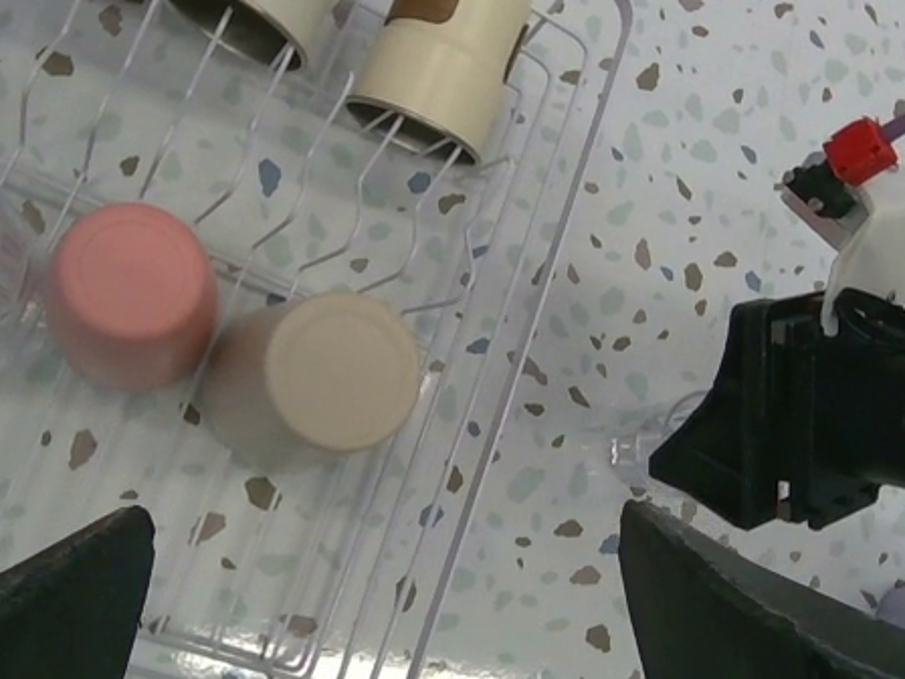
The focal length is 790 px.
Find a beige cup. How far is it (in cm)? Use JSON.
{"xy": [312, 378], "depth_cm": 28.6}
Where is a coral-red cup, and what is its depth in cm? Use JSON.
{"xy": [132, 281], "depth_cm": 28.8}
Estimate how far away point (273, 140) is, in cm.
44.3
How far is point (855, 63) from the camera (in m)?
0.594
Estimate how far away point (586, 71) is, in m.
0.497
